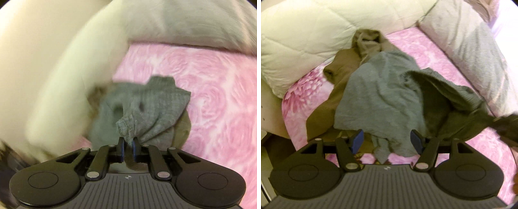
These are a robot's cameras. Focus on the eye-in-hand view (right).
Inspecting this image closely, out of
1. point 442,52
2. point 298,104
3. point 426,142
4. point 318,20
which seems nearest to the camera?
point 426,142

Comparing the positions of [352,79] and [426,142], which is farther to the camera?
[352,79]

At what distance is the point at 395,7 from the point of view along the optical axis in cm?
40.6

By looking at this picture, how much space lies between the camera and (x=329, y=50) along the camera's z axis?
382mm

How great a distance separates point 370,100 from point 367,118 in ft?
0.148

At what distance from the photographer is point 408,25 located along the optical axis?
1.825 ft

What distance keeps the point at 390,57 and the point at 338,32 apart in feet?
0.698

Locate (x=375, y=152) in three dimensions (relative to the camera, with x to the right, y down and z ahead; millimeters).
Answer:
(-28, 128, 290)

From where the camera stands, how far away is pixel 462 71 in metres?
0.502

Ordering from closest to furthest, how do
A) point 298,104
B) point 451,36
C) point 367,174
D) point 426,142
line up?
point 367,174
point 426,142
point 298,104
point 451,36

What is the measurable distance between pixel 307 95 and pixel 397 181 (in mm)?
409

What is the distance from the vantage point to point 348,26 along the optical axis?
13.93 inches

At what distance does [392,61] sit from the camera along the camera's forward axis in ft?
1.147

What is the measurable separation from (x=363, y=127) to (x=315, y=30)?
0.340m

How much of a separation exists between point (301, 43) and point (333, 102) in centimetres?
23.4

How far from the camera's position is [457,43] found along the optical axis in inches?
17.96

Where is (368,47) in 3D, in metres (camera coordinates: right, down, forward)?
(-0.068, -0.201, 0.401)

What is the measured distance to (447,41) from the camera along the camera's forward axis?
48.8 centimetres

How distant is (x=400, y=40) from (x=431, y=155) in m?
0.560

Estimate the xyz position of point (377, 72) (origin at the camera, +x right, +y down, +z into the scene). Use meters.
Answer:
(-0.025, -0.079, 0.312)

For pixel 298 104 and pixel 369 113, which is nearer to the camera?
pixel 369 113

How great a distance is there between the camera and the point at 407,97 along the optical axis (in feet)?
0.945

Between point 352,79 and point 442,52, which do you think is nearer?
point 352,79
